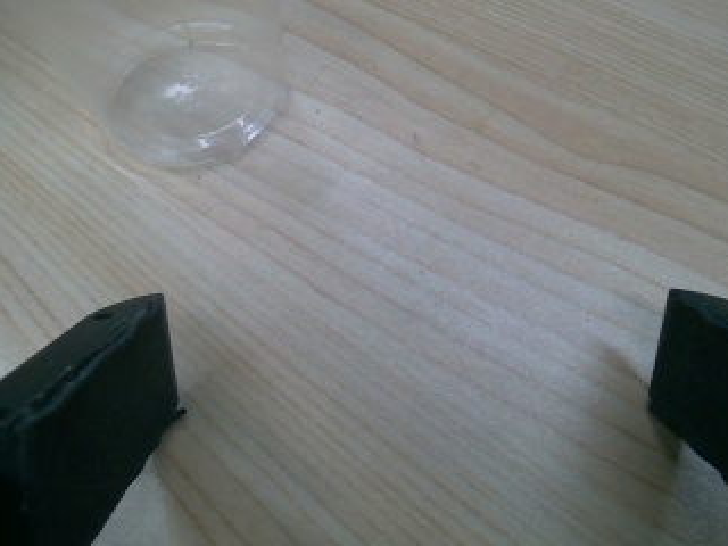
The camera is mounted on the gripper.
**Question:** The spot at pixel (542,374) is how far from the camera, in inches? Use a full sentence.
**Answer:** The picture puts the spot at pixel (542,374) at a depth of 3.9 inches.

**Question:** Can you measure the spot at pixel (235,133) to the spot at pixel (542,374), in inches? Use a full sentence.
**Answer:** The estimated distance from the spot at pixel (542,374) to the spot at pixel (235,133) is 3.6 inches.

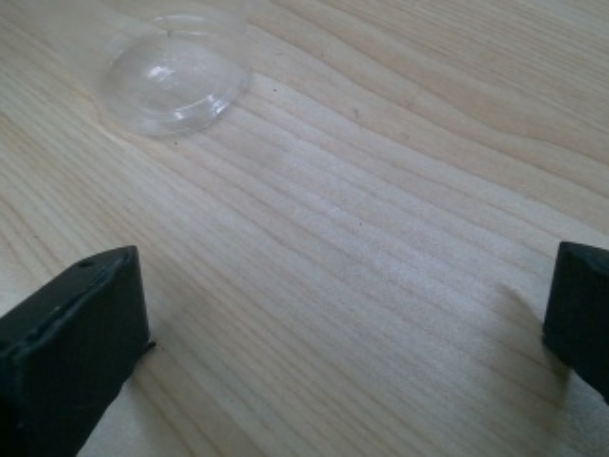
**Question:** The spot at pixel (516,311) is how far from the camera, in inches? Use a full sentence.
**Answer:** The picture puts the spot at pixel (516,311) at a depth of 3.9 inches.

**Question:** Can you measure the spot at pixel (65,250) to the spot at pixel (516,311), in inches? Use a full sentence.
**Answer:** The estimated distance from the spot at pixel (516,311) to the spot at pixel (65,250) is 4.5 inches.

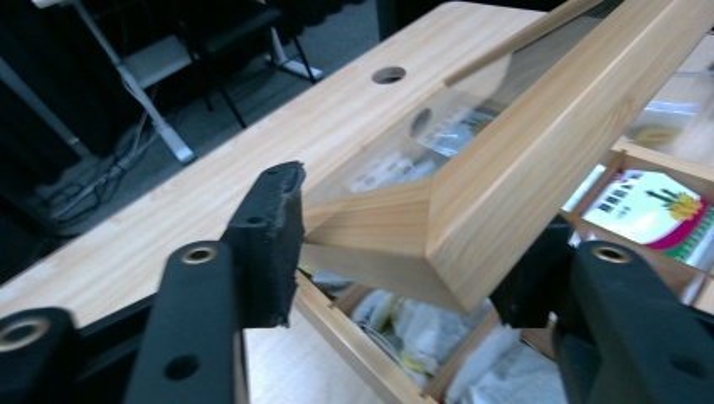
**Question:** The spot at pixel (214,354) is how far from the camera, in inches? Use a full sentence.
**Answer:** The picture puts the spot at pixel (214,354) at a depth of 2.0 inches.

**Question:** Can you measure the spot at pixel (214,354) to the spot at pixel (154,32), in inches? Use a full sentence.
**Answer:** The estimated distance from the spot at pixel (154,32) to the spot at pixel (214,354) is 89.2 inches.

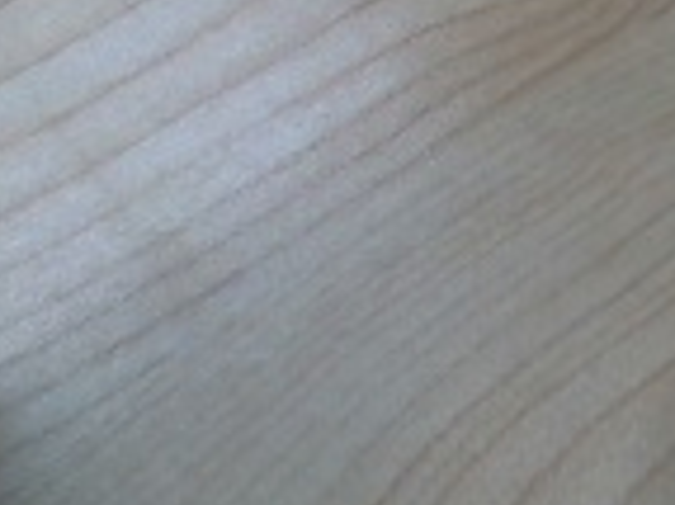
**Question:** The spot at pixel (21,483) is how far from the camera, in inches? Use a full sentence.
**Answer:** The picture puts the spot at pixel (21,483) at a depth of 3.7 inches.

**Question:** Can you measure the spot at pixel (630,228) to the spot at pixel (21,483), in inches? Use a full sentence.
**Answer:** The estimated distance from the spot at pixel (21,483) to the spot at pixel (630,228) is 2.6 inches.

